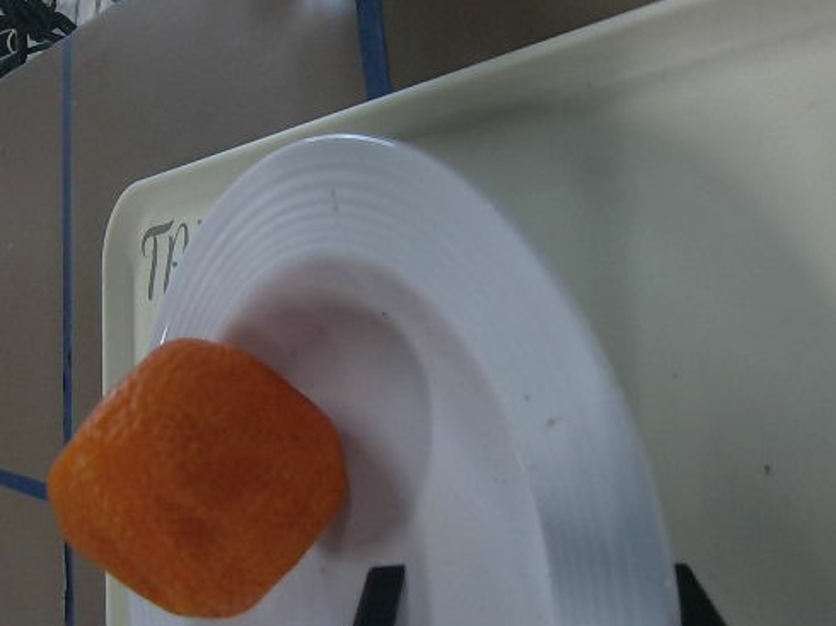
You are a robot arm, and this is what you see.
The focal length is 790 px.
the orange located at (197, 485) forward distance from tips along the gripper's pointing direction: 3 cm.
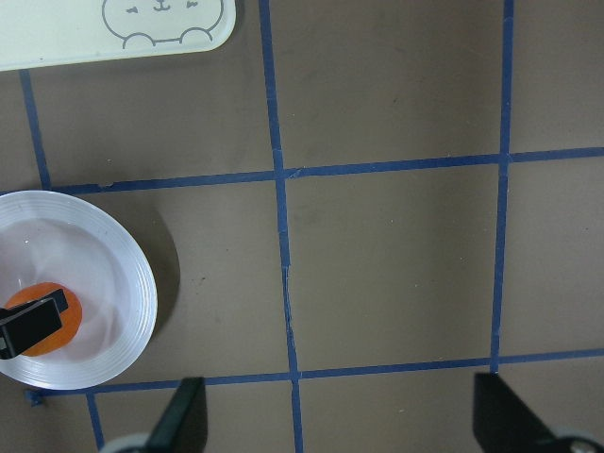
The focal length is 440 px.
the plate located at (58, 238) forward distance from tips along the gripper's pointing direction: 30 cm.
